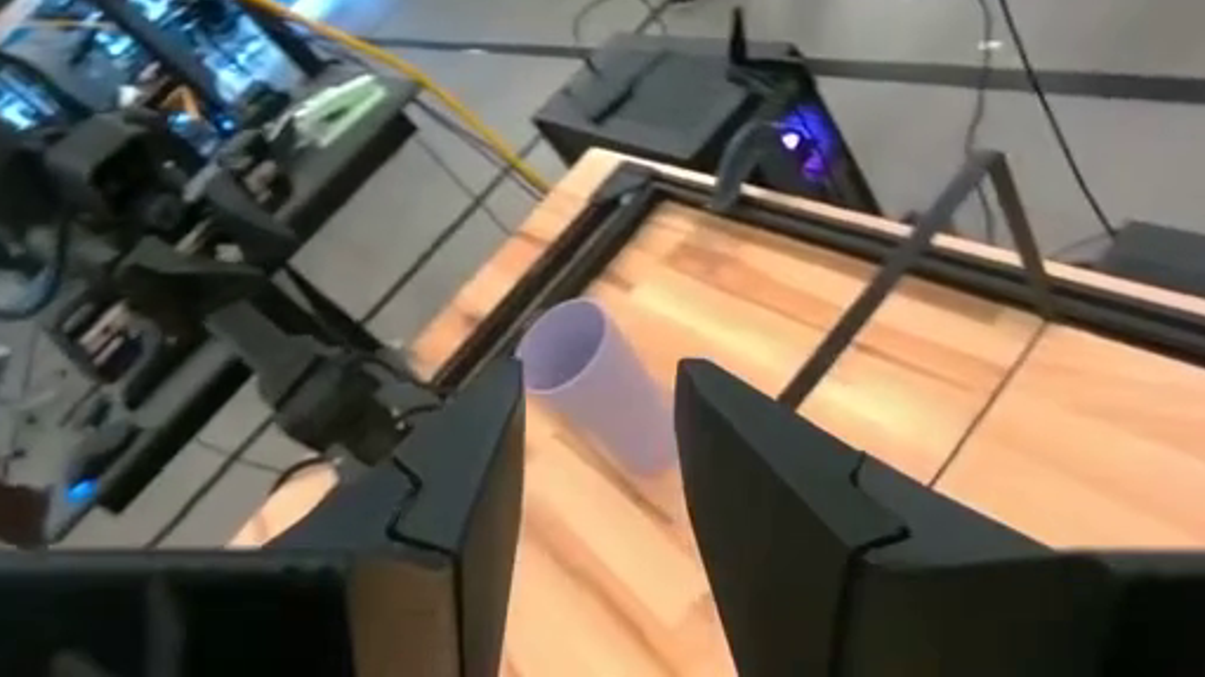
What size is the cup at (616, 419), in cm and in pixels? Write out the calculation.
True size ≈ 14.6 cm
Opposite edges: (543, 317), (656, 474)
Apparent size = sqrt((656 - 543)^2 + (474 - 317)^2) = 193 px
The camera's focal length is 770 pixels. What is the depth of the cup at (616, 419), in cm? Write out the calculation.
Distance from the camera = focal length * true size / apparent size = 770 * 14.6 / 193 = 58.2 cm
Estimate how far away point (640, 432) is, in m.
0.54
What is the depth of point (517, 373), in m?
0.10
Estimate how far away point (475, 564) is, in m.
0.07
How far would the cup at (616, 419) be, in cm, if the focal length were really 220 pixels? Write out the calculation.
Distance from the camera = focal length * true size / apparent size = 220 * 14.6 / 193 = 16.6 cm
